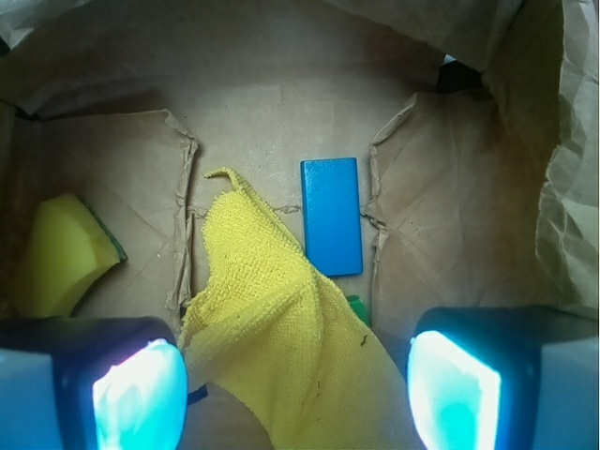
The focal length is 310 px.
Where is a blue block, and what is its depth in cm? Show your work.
Position in the image: (330, 180)
Edge pixels: (328, 159), (335, 276)
Apparent size = sqrt((335 - 328)**2 + (276 - 159)**2) = 117 px
Actual size ~ 6.1 cm
Depth = focal length * actual size / apparent size = 310 * 6.1 / 117 = 16.2 cm
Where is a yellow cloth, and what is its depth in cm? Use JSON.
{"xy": [272, 333], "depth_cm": 13.8}
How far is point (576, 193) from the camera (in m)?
0.078
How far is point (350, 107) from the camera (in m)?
0.175
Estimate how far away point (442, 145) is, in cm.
17.2
